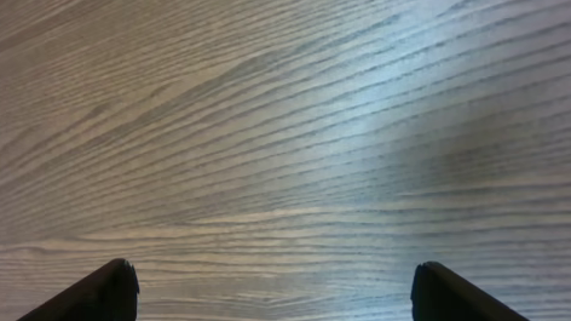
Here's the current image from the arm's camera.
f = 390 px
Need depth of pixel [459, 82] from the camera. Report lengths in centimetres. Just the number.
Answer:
25.2
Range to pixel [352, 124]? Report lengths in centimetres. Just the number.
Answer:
28.0
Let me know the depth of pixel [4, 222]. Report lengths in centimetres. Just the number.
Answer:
43.5
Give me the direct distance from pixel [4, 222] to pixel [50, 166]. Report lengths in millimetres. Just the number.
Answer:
108
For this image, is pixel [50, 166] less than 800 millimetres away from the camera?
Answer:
Yes.
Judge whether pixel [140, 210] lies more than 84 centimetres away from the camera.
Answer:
No.
